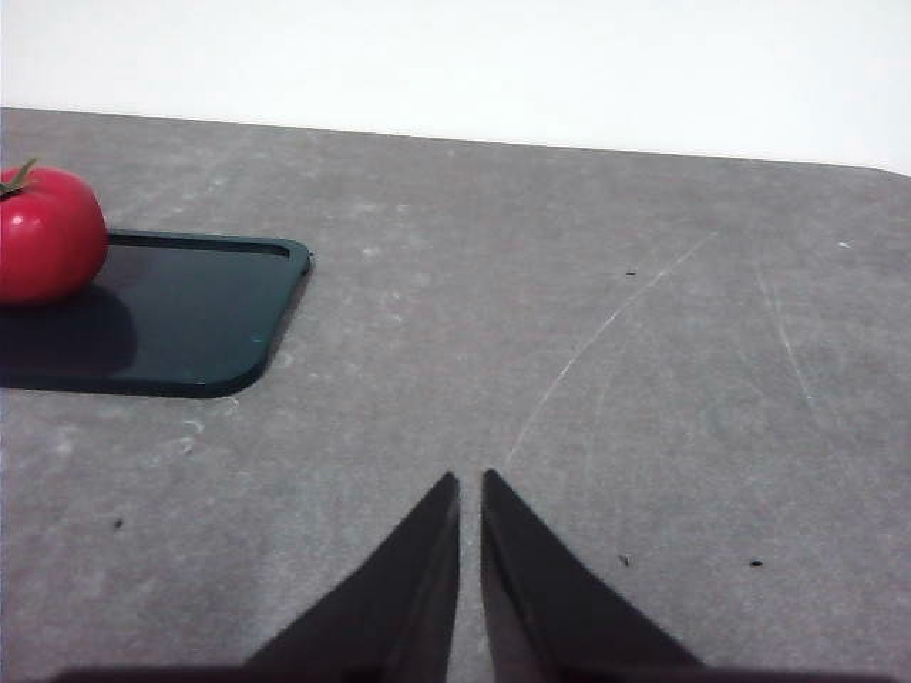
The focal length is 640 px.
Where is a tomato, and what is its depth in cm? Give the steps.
Position in the image: (51, 221)
Edge pixels: (54, 168), (54, 299)
Span in pixels = 299 - 168 = 131 px
Real span ≈ 7.3 cm
Depth = focal length * real span / span in pixels = 640 * 7.3 / 131 = 35.7 cm
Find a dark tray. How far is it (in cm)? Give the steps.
Position in the image: (178, 316)
Edge pixels: (36, 307), (280, 320)
Span in pixels = sqrt((280 - 36)^2 + (320 - 307)^2) = 244 px
Real span ≈ 13.6 cm
Depth = focal length * real span / span in pixels = 640 * 13.6 / 244 = 35.7 cm
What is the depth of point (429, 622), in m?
0.086
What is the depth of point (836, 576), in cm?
25.3
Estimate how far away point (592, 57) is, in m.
0.655
